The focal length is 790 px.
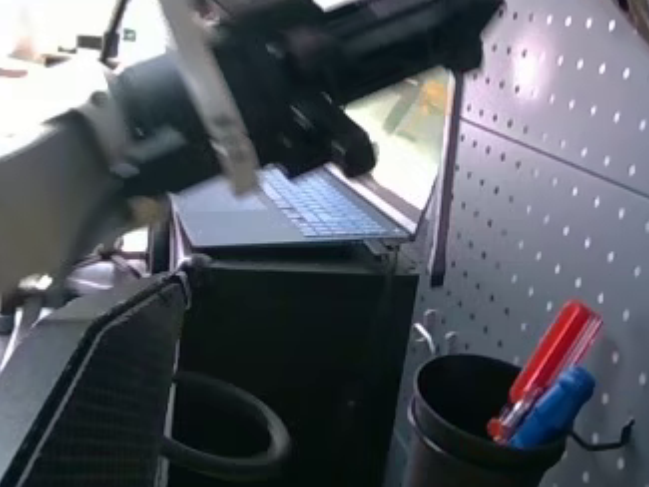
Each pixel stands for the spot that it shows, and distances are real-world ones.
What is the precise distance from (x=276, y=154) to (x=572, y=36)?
0.255 metres

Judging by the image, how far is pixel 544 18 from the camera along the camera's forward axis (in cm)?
47.5

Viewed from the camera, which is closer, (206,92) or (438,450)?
(206,92)

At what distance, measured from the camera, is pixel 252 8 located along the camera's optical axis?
0.810ft

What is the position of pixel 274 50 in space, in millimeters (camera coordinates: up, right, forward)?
(61, -15, 251)

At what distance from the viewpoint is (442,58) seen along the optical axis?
27.4cm

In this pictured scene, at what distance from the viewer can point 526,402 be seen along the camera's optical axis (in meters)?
0.392

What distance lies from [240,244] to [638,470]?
433mm

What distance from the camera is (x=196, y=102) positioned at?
0.821 ft

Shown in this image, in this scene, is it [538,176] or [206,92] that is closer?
[206,92]

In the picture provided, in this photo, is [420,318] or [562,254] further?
[420,318]

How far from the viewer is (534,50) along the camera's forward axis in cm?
48.7

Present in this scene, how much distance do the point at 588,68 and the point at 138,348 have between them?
390 millimetres

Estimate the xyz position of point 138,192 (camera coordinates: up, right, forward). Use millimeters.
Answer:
(16, -58, 252)

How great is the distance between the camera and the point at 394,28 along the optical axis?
26.5cm

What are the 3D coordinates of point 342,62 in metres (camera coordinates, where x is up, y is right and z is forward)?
(0.059, 0.006, 0.257)

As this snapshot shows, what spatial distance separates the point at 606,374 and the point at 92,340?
0.364 meters

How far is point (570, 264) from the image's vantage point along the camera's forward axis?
439 mm

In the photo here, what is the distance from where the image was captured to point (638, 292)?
377 millimetres

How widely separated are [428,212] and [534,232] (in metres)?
0.215

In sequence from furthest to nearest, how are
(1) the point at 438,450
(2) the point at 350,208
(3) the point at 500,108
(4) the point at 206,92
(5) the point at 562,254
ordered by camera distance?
(2) the point at 350,208 > (3) the point at 500,108 > (5) the point at 562,254 > (1) the point at 438,450 > (4) the point at 206,92

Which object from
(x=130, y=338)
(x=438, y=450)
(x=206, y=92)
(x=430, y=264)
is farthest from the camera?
(x=430, y=264)

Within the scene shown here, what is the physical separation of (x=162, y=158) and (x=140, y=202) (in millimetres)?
20
